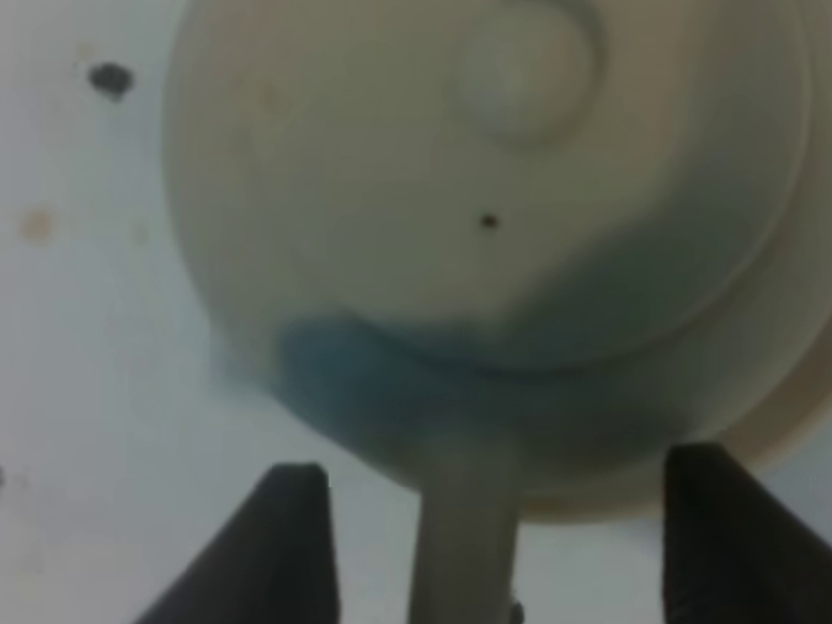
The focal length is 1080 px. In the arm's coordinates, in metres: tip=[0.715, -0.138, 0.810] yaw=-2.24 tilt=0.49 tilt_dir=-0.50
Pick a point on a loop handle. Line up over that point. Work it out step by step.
Loop handle: pixel (466, 541)
Spot straight below the gripper: (469, 503)
Offset right in the picture: about 0.000 m
Offset up in the picture: about -0.003 m
Picture right, in the arm's axes = (cos(yaw), sin(yaw)) = (cos(-2.24), sin(-2.24)) = (-0.620, -0.784)
Picture up, in the arm's axes = (-sin(yaw), cos(yaw)) = (0.784, -0.620)
Move = offset right * picture right + offset up * picture up = 0.000 * (-0.620, -0.784) + (-0.003) * (0.784, -0.620) = (-0.002, 0.002) m
New position = tip + move = (0.715, -0.138) + (-0.002, 0.002) = (0.713, -0.136) m
Length of the move = sqrt((-0.002)^2 + 0.002^2) = 0.003 m
Lined up before the move (within 0.02 m)? 0.003 < 0.02, so yes
